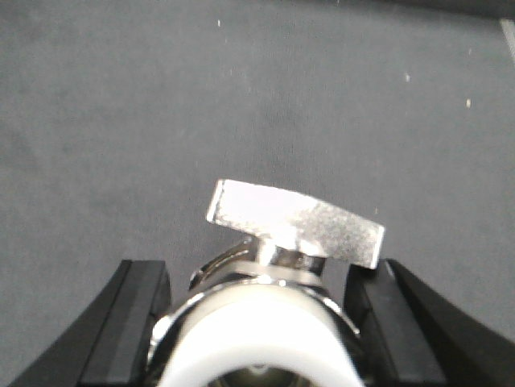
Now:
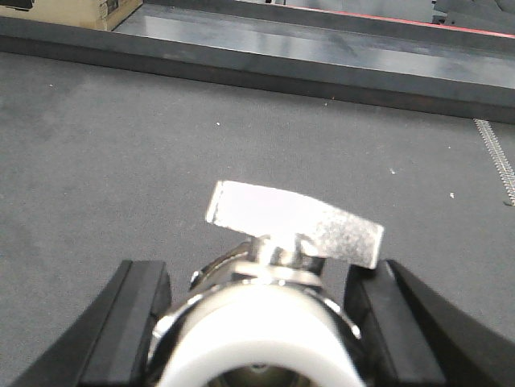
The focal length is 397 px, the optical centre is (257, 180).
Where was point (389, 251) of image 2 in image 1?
[397, 161]
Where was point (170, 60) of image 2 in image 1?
out of view
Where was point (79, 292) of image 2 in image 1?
[82, 198]
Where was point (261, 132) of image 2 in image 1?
[267, 33]
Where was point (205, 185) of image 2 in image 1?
[207, 91]
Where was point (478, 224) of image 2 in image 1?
[493, 133]
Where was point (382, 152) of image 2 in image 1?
[398, 56]
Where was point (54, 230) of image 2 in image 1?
[51, 137]
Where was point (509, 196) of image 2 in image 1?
out of view
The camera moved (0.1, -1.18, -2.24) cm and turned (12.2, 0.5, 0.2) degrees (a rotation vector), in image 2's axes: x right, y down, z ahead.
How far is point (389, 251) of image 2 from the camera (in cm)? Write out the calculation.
Same point in image 1: (397, 161)
Lens distortion: small
Corrected for the turn = (397, 161) rotated by (-12.2, -0.5, -0.2) degrees = (395, 246)
Parallax in x = 395 − 389 = 6 px, too small to triangulate
Depth by eye ≈ 56.9 cm
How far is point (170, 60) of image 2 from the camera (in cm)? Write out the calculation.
Same point in image 1: out of view, so can't triangulate
Depth by eye ≈ 79.2 cm
